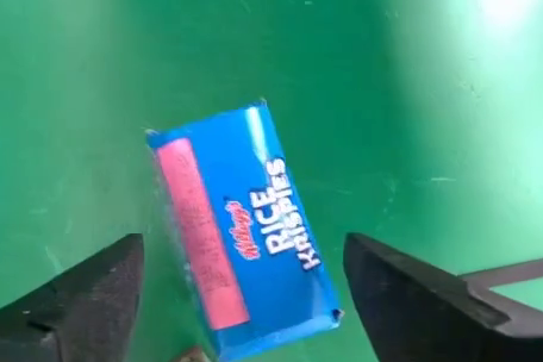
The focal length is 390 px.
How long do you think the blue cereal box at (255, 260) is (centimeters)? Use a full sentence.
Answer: The true length of the blue cereal box at (255, 260), not its pixel size, is 6.8 cm.
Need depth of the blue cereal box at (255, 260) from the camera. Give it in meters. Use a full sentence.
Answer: From the viewpoint of this photo, the blue cereal box at (255, 260) is 0.110 m away.
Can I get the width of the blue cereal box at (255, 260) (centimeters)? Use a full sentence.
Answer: To grasp the blue cereal box at (255, 260), the gripper must open about 3.6 cm.
